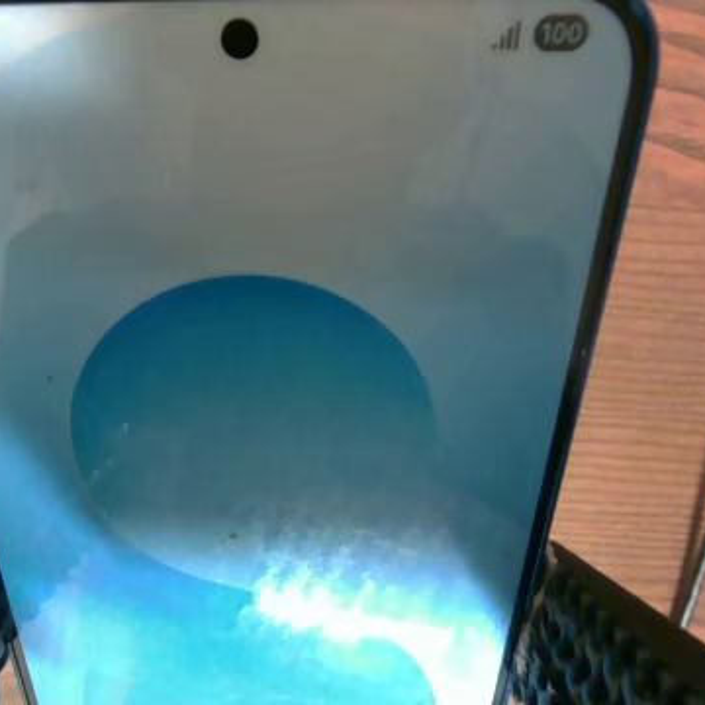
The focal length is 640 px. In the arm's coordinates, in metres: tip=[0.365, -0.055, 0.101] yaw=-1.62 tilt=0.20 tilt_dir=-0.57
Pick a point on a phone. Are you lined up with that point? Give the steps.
Phone: pixel (253, 208)
Spot straight below the gripper: (259, 578)
Error right in the image ≈ -0.003 m
Error up in the image ≈ 0.055 m
Image right, in the arm's axes = (cos(yaw), sin(yaw)) = (cos(-1.62), sin(-1.62)) = (-0.049, -0.999)
Image up, in the arm's axes = (-sin(yaw), cos(yaw)) = (0.999, -0.049)
Move = error right * image right + error up * image up = -0.003 * (-0.049, -0.999) + 0.055 * (0.999, -0.049) = (0.055, 0.000) m
Goal = tip + move = (0.365, -0.055) + (0.055, 0.000) = (0.420, -0.055) m
Length of the move = sqrt(0.055^2 + 0.000^2) = 0.055 m
Lined up (within 0.02 m)? 0.055 >= 0.02, so no
